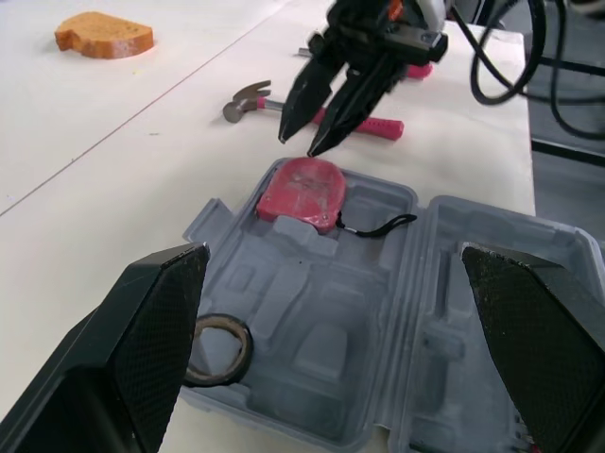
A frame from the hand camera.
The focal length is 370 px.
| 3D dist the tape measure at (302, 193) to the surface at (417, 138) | 16.3 cm |
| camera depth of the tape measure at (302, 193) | 28.3 cm |
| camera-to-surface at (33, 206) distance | 28.7 cm |
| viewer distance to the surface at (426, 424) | 18.4 cm |
